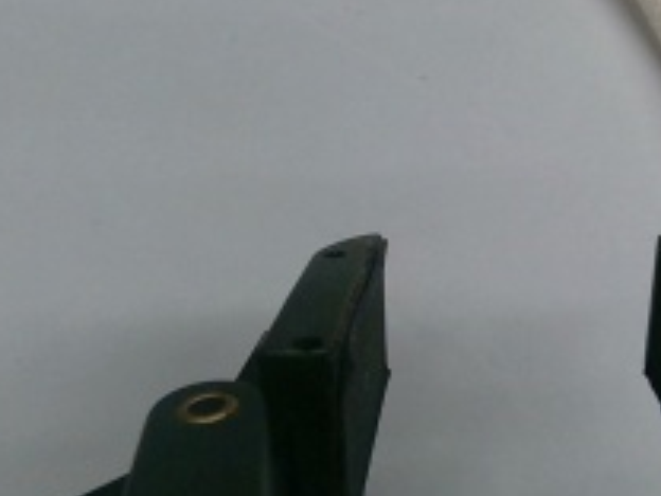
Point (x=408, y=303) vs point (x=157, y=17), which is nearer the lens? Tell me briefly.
point (x=408, y=303)

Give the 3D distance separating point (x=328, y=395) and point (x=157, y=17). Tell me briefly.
Around 15.0 cm, point to point.

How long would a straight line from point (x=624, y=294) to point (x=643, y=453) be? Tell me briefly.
Around 4.0 cm.

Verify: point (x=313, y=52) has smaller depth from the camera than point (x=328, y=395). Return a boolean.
False

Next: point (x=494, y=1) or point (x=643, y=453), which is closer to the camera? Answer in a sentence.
Point (x=643, y=453) is nearer the lens.

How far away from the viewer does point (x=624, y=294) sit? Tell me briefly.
16.1 cm, roughly.

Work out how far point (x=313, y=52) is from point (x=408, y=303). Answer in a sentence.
I'd say 8.0 cm.

